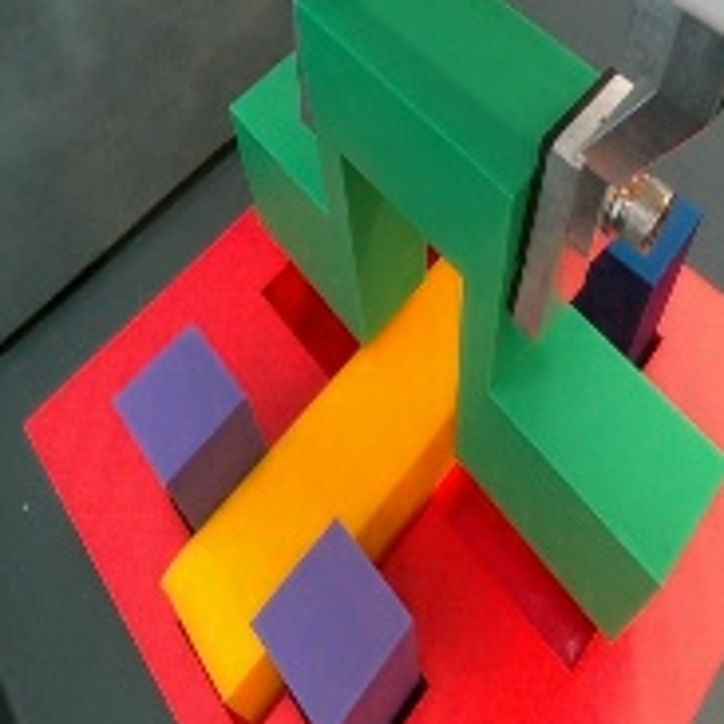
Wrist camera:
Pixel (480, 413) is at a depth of 170 mm.
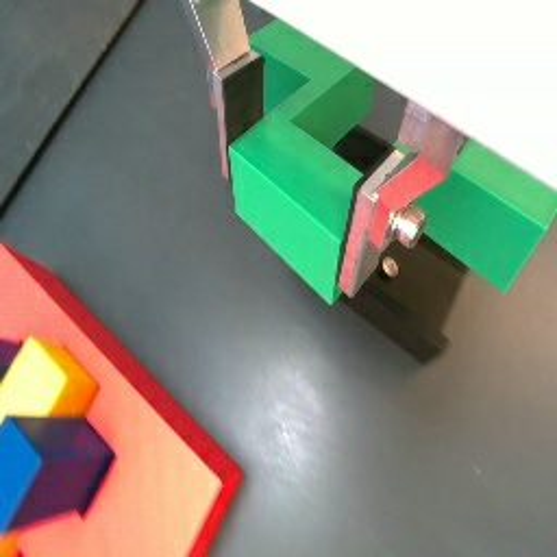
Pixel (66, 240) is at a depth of 324 mm.
